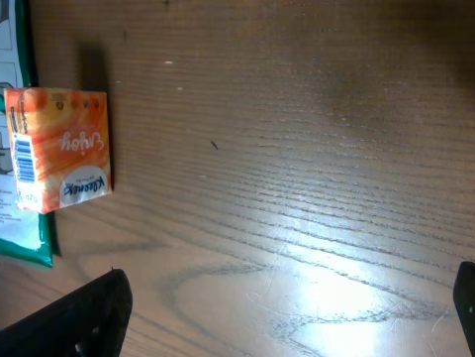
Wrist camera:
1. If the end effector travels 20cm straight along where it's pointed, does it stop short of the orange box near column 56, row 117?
no
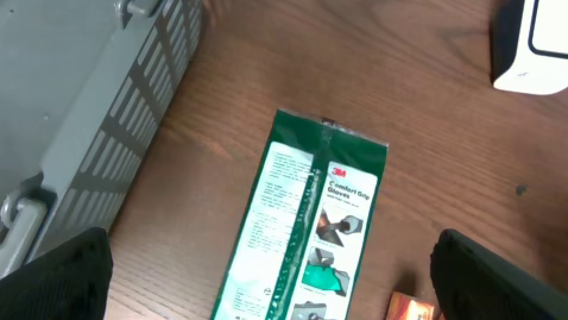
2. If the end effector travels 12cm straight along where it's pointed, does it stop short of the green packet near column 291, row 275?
yes
